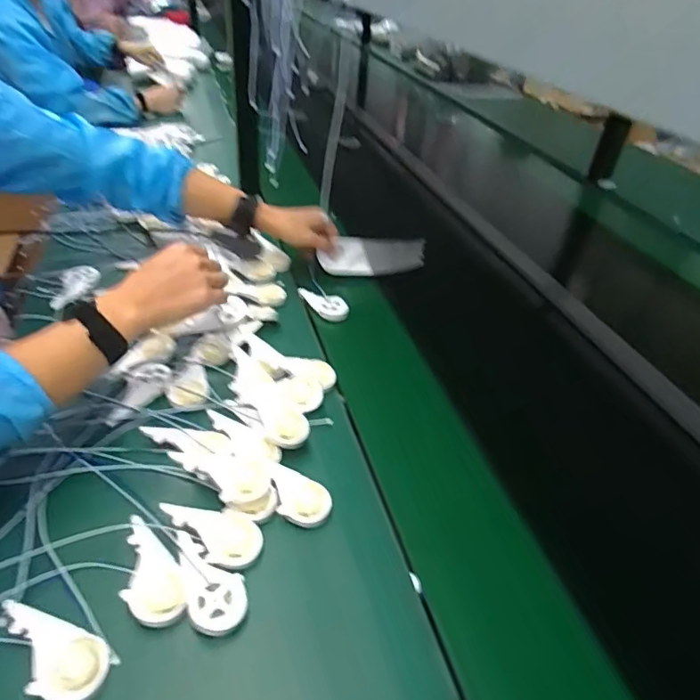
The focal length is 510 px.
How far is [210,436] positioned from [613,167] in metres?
1.235

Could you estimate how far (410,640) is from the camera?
415mm

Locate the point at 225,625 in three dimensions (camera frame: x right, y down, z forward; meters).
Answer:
(-0.096, 0.213, 0.397)

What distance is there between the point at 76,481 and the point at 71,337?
0.470 feet

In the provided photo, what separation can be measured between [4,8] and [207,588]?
4.811 ft

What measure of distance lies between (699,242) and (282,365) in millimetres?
1114

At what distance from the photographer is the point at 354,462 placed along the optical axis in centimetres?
54.8

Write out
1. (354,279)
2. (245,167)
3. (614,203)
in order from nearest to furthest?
(354,279), (245,167), (614,203)

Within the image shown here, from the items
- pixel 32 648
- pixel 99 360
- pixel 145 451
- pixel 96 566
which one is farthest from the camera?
pixel 145 451

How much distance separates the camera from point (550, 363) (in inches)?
30.80

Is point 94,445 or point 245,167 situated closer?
point 94,445

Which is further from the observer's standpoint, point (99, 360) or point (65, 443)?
point (65, 443)

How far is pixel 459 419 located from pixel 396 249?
0.297m

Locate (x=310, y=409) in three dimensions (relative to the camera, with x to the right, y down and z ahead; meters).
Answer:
(-0.046, 0.068, 0.591)

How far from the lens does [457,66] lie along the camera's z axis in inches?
83.41

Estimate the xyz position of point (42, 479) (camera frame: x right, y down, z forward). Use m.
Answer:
(-0.298, 0.125, 0.497)

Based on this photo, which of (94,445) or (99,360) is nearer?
(99,360)

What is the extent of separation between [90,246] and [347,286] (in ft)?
1.422

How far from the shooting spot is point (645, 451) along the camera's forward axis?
0.717 m

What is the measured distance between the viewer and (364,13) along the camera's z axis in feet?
8.100

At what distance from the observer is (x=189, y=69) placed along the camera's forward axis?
186.4 cm

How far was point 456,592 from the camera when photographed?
72.1 cm

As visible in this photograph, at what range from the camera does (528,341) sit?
788mm
